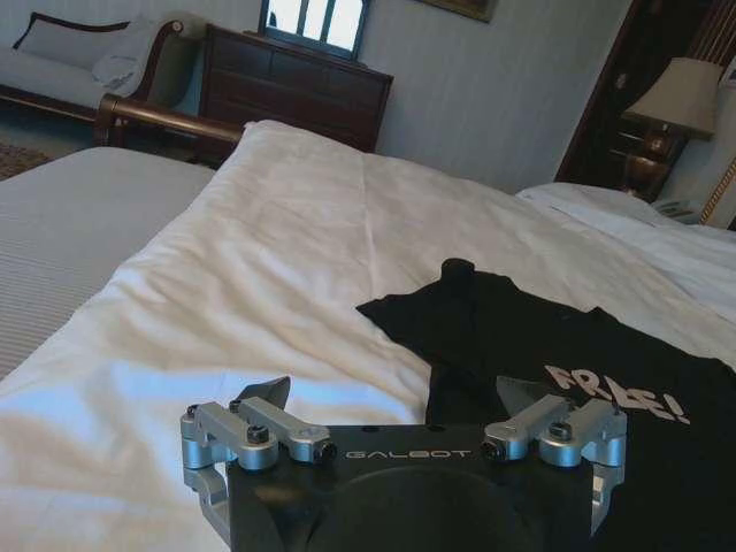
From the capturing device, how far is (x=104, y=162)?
131.4 centimetres

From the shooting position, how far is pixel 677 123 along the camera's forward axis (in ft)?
7.09

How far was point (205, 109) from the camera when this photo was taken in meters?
2.84

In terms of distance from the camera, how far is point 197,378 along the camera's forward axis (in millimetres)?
363

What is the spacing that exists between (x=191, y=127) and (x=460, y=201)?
96.0 cm

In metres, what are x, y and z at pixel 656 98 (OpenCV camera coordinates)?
(1.418, -0.913, 2.239)

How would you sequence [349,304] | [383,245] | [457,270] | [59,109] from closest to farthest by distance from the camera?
[349,304] < [457,270] < [383,245] < [59,109]

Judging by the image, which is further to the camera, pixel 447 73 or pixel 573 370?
pixel 447 73

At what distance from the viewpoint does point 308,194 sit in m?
0.92

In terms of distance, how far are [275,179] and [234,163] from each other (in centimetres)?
14.0

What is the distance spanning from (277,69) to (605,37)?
2.38m

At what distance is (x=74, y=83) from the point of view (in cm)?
250.5

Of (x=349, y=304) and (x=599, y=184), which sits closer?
(x=349, y=304)

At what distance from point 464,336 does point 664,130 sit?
243.4 centimetres

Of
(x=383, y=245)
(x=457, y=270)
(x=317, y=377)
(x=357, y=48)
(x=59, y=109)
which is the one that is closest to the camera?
(x=317, y=377)

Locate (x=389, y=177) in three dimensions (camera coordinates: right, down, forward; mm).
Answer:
(51, -286, 1248)

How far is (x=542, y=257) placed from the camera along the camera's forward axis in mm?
941

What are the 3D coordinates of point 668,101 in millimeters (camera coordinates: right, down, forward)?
(1453, -879, 2196)

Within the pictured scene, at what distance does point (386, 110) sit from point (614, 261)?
265.6cm

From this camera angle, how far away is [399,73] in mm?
3269

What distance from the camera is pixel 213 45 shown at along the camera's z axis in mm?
2686

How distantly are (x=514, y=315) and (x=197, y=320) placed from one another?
418 millimetres

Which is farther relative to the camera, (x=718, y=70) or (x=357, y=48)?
(x=357, y=48)
